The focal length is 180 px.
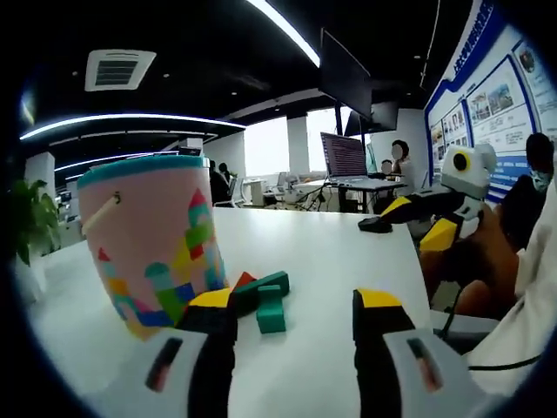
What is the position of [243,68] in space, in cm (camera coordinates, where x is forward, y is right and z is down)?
(242.0, -84.7, -252.0)

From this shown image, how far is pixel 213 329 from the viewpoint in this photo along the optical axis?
62 mm

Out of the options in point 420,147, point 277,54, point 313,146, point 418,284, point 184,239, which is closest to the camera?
point 184,239

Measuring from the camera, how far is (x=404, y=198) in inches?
7.91

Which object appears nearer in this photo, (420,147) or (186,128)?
(420,147)

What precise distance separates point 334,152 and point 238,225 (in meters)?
0.565

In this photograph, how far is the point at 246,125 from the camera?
5.400m

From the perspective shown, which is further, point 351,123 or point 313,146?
point 313,146

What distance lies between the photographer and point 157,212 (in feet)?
0.417

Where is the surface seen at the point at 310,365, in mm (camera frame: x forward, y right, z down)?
(129, 19, 149)

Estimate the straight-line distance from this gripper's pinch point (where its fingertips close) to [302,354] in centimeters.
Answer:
9.9

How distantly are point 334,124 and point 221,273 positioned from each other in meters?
4.883

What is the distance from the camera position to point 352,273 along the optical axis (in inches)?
11.35

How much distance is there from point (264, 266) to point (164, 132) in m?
6.181

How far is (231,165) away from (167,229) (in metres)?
6.273

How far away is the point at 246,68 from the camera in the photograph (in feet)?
8.004

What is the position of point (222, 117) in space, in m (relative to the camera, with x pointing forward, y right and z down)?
(4.478, -1.971, -2.689)

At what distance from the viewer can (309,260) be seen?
35.2 cm

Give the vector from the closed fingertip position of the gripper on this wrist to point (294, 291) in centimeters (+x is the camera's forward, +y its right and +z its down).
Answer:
(13.4, 0.8, 7.1)

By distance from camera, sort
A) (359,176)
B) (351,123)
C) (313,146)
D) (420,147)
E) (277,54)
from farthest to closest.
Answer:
1. (313,146)
2. (420,147)
3. (277,54)
4. (351,123)
5. (359,176)

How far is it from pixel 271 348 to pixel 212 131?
263.92 inches

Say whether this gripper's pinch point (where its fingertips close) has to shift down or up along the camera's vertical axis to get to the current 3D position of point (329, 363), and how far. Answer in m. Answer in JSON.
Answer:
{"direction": "down", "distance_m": 0.098}

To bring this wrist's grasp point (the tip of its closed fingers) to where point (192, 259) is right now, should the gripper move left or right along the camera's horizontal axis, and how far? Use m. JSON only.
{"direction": "left", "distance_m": 0.096}

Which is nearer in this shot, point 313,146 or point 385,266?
point 385,266

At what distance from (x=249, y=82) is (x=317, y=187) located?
2.750 m

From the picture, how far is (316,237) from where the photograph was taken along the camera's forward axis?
0.471 meters

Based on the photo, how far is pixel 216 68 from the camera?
221.4 cm
